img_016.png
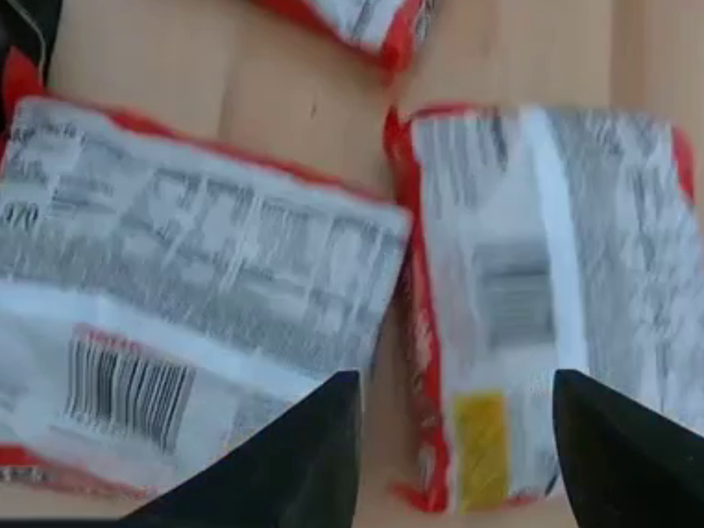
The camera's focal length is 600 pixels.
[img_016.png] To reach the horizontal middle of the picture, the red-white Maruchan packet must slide left.
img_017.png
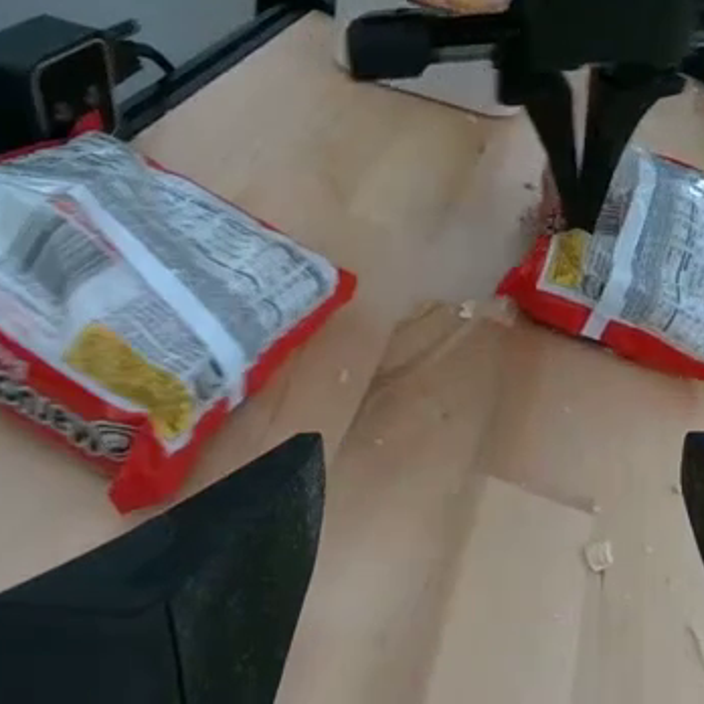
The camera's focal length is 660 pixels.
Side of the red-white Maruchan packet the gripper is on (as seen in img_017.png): right
